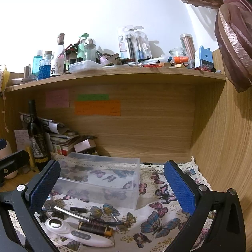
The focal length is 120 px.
(1) Could you estimate how far the small black stick at (78, 209) is from the camera in cm?
Solution: 24.8 centimetres.
(2) How far apart, point to point, are the dark battery at (95, 227) and the small black stick at (78, 209) in cm?
Solution: 7.6 centimetres.
(3) How far away from the viewer does the dark battery at (95, 227) sit in cm?
Solution: 19.8 centimetres.
(4) I want the one farther from the camera, pixel (46, 191) or pixel (81, 30).
Solution: Pixel (81, 30).
